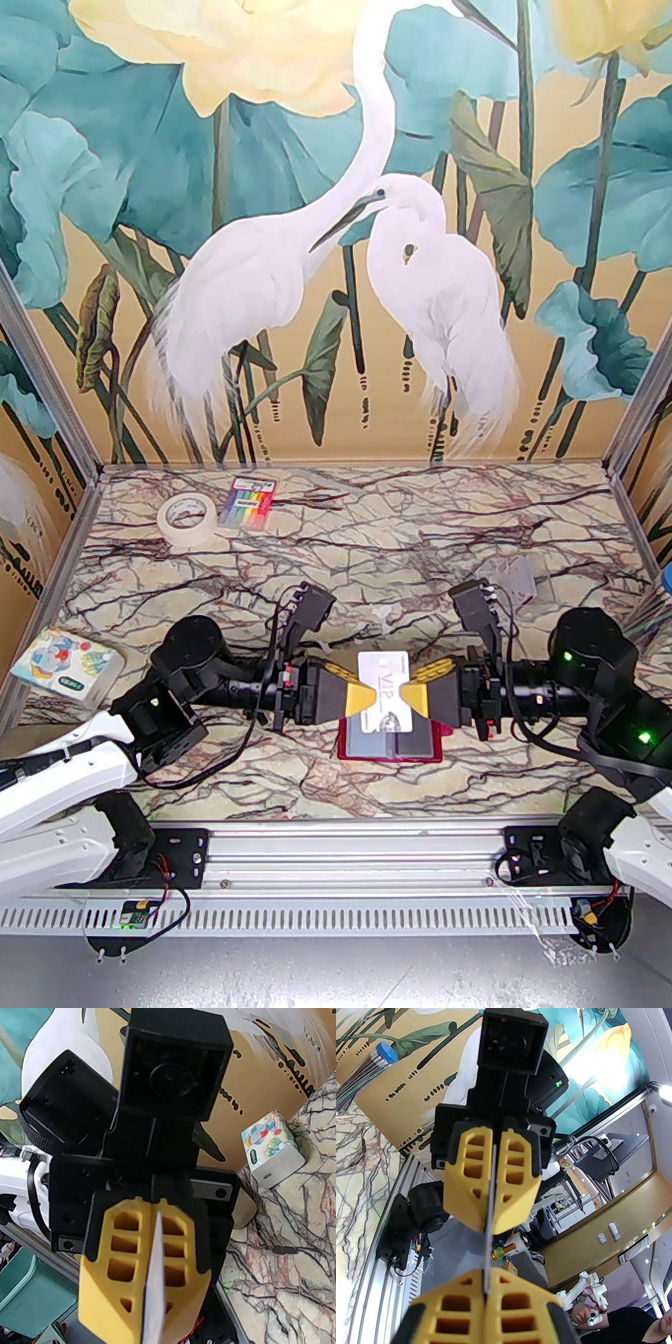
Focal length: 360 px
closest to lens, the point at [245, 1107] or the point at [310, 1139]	The point at [310, 1139]
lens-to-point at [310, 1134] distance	61.7 cm
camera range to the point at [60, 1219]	18.5 cm
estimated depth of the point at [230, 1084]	73.8 cm
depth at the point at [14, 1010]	60.7 cm
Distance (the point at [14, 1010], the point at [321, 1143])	64.1 cm
